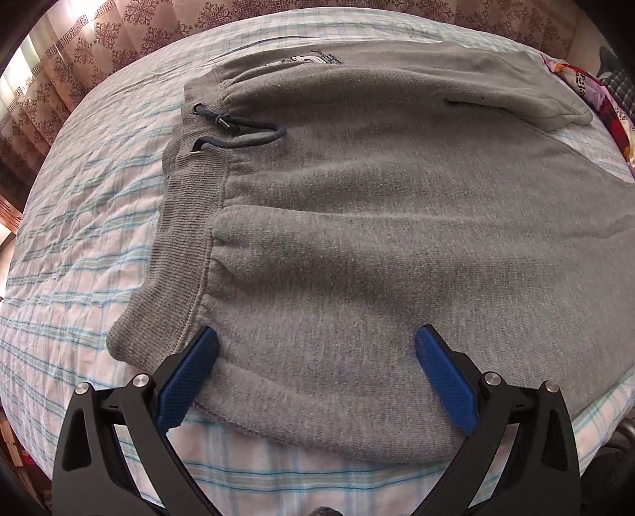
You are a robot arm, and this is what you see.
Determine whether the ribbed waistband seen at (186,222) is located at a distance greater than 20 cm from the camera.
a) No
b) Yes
a)
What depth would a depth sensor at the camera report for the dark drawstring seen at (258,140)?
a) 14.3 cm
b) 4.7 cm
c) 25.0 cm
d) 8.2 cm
a)
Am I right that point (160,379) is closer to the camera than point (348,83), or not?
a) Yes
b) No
a)
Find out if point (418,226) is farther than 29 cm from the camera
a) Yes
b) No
b)
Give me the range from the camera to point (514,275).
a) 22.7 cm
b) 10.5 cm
b)
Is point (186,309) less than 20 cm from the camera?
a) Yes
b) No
a)
